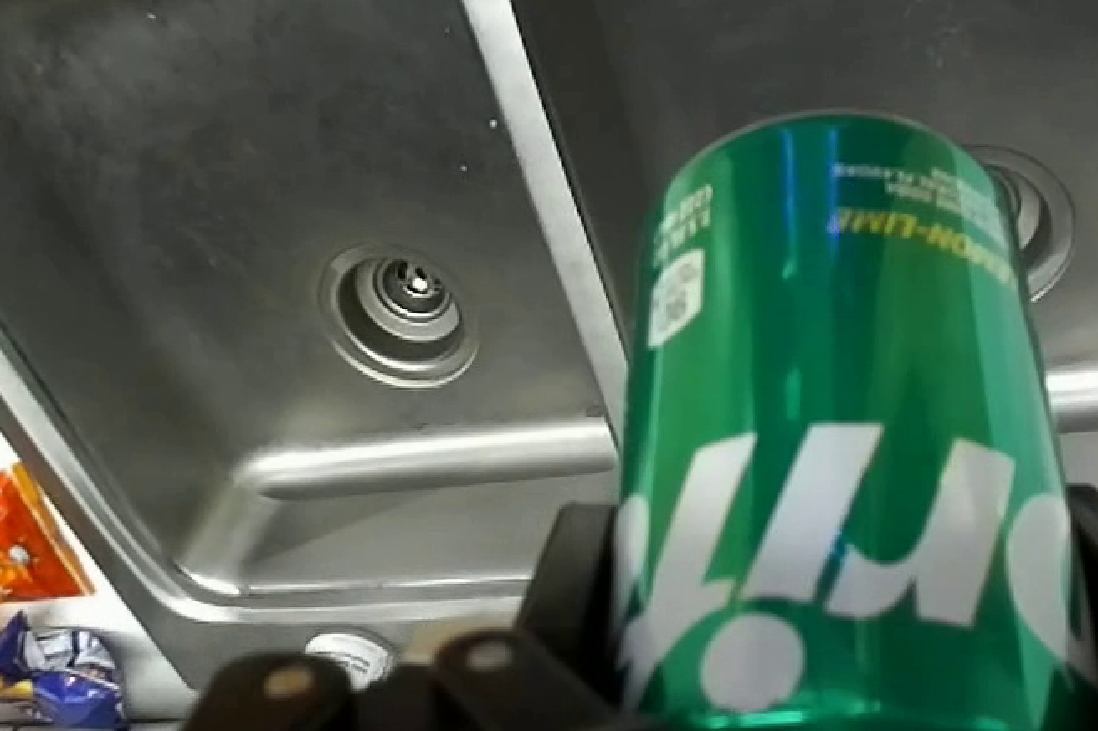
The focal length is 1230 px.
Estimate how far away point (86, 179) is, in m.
0.799
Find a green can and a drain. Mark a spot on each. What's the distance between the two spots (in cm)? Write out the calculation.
Green can: pixel (849, 592), depth ≈ 11.7 cm
Drain: pixel (1043, 228), depth ≈ 67.8 cm
Gap in the image plane ≈ 26.0 cm
Depth gap = 67.8 - 11.7 = 56.1 cm
Distance = sqrt(gap in the image plane^2 + depth gap^2) = sqrt(26.0^2 + 56.1^2) = 61.8 cm
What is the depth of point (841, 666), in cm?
11.3
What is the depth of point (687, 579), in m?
0.126
